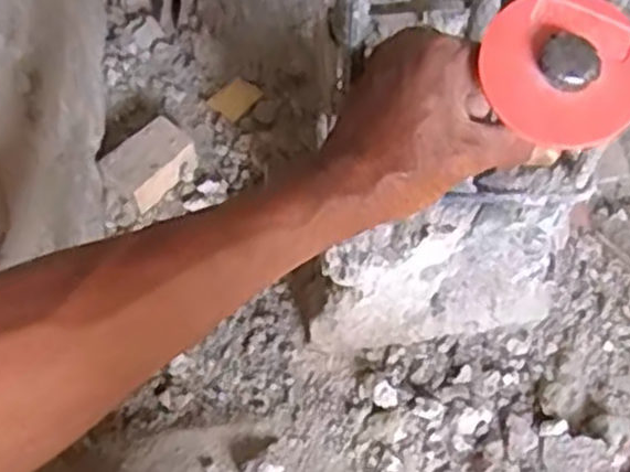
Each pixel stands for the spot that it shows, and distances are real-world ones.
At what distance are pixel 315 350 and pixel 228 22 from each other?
1.281ft

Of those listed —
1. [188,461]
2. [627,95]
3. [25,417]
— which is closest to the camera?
[25,417]

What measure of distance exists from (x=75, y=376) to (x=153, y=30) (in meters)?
0.613

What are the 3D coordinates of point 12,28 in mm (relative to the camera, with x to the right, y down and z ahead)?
(-172, -118, 471)

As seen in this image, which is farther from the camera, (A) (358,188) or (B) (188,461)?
(B) (188,461)

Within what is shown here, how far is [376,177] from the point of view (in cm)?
38.6

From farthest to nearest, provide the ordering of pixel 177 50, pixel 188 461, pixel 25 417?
pixel 177 50 → pixel 188 461 → pixel 25 417

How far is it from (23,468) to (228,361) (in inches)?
14.88

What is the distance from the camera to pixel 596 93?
0.374 metres

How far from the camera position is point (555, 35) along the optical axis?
377mm

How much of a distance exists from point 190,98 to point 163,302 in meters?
0.525

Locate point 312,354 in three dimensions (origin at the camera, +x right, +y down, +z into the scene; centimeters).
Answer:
(-0.2, 9.9, 68.6)

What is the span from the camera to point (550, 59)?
37.5 centimetres

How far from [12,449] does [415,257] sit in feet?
1.051

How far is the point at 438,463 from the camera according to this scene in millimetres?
645

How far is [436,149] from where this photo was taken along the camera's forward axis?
39.1cm

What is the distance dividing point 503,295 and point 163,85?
408 millimetres

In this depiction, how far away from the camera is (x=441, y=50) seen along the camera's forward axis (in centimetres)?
38.6

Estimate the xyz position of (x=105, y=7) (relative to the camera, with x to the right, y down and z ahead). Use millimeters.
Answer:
(-225, -246, 890)

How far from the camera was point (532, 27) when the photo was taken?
15.04 inches

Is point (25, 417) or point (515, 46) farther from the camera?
point (515, 46)

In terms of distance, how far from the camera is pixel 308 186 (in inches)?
15.18

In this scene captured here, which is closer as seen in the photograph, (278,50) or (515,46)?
(515,46)
